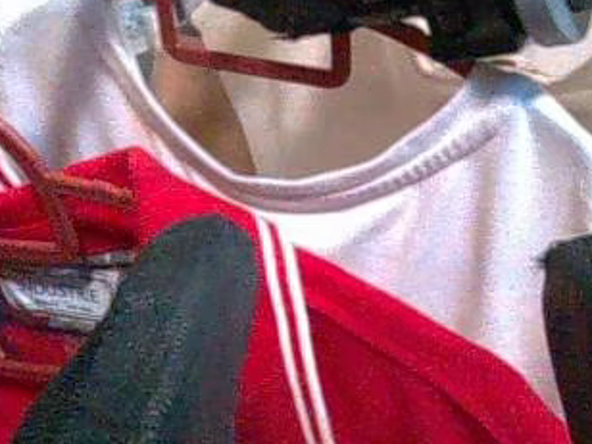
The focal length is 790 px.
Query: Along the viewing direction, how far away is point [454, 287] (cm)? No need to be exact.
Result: 26 cm.
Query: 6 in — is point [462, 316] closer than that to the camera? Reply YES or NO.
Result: NO.
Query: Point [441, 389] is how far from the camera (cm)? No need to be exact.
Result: 24 cm.
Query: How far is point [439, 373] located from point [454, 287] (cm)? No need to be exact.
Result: 4 cm.
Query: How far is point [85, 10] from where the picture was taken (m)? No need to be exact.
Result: 0.29 m.
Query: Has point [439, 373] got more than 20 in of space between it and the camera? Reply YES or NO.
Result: NO.
